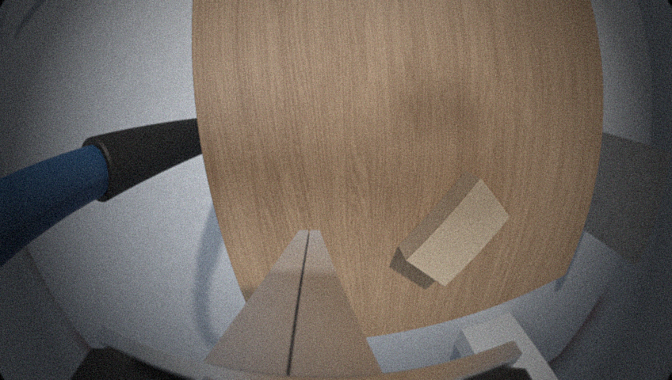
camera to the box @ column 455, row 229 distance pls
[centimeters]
23 cm.
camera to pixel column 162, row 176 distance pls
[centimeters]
102 cm.
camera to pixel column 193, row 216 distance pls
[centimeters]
110 cm.
